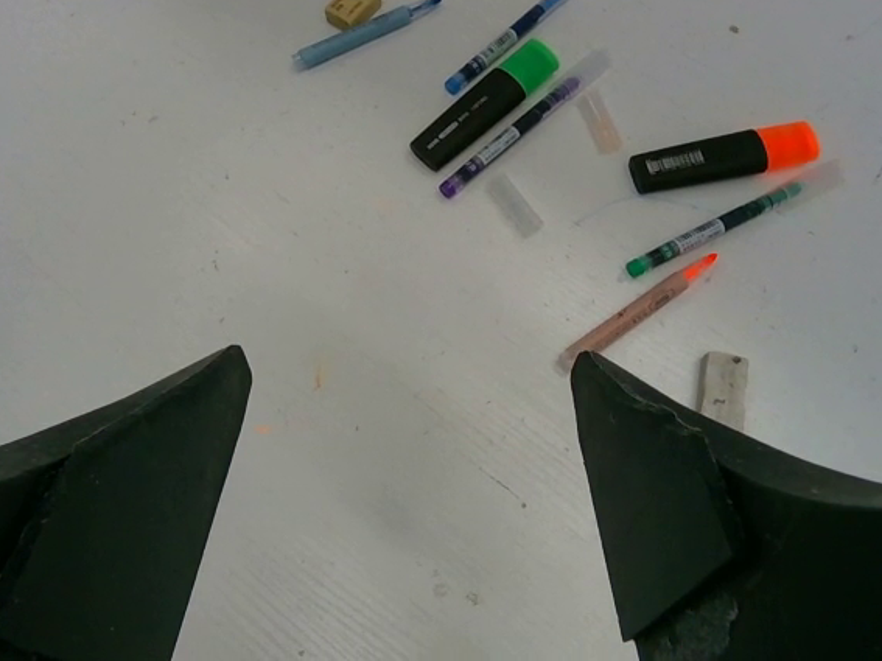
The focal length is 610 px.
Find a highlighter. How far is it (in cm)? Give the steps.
Pixel: (784, 146)
Edges: (631, 172), (816, 141)
Size in pixels = sqrt((816 - 631)**2 + (172 - 141)**2) = 188 px
Actual size ~ 10.8 cm
Distance = focal length * actual size / size in pixels = 610 * 10.8 / 188 = 35.0 cm
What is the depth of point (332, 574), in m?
0.285
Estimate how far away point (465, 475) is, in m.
0.300
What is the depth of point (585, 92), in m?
0.376
